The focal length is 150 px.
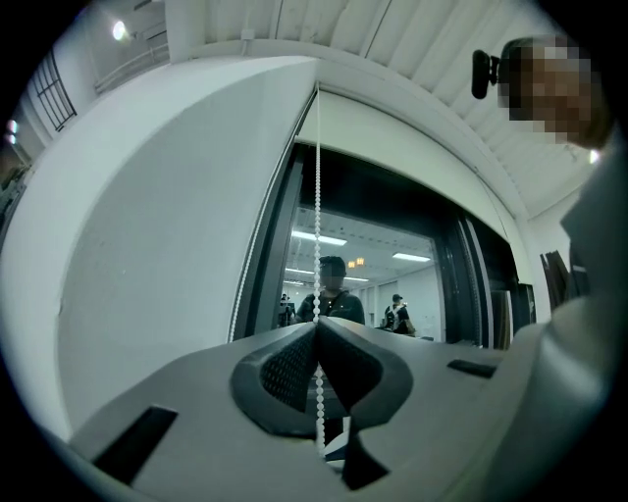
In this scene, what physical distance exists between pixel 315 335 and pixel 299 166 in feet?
1.507

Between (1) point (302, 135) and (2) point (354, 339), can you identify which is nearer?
(2) point (354, 339)

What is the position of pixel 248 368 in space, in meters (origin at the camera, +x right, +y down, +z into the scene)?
(-0.027, 0.048, 0.048)

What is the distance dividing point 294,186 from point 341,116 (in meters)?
0.465

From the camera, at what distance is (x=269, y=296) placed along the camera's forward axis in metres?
0.275

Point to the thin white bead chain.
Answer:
(317, 195)

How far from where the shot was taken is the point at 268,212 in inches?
11.83

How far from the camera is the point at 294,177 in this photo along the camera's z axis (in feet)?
1.299

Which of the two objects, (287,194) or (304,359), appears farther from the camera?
(287,194)

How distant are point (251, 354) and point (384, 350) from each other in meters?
0.061

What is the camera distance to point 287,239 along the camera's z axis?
12.86 inches

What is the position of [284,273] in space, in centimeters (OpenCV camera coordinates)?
(-6.2, 4.8, 30.4)

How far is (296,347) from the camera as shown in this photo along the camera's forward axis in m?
0.077

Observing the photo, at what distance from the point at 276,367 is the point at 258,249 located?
9.23 inches

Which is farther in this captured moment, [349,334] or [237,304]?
[237,304]

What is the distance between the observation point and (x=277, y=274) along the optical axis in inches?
11.61

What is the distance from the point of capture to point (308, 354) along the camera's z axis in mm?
88

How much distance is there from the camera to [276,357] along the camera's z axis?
0.199 feet
